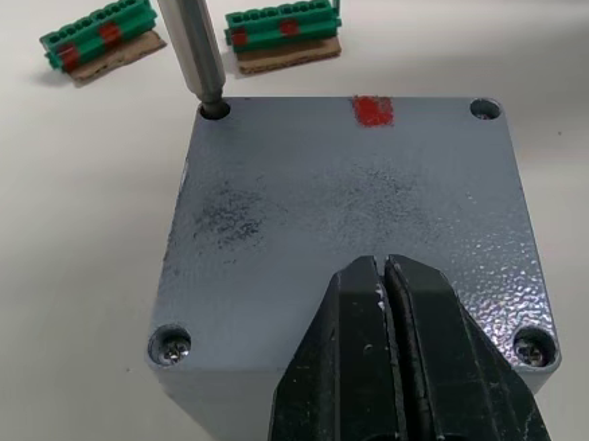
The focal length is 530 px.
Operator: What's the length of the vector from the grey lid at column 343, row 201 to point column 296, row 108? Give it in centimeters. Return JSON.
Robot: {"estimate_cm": 2.9}
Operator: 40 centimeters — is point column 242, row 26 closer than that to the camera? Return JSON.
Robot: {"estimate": true}
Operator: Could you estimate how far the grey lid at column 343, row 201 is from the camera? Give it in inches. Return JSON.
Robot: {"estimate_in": 4.4}
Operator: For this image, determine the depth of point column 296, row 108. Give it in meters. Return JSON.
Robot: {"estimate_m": 0.126}
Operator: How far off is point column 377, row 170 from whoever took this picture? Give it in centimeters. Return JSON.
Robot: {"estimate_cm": 11.5}
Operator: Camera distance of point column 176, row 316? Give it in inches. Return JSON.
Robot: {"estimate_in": 3.9}
